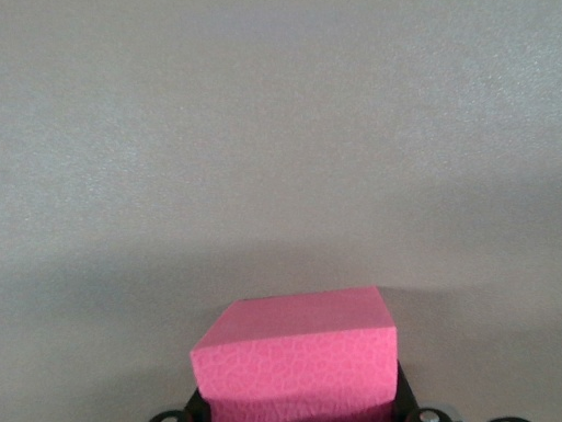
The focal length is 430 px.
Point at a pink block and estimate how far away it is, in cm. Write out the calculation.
Position in the image: (295, 373)
Endpoints: (197, 385), (396, 385)
Apparent size = 396 - 197 = 199 px
Actual size ≈ 5.7 cm
Depth = focal length · actual size / apparent size = 430 · 5.7 / 199 = 12.3 cm
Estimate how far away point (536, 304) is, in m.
0.181
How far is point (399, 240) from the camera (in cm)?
18.0
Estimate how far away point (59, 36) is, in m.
0.175
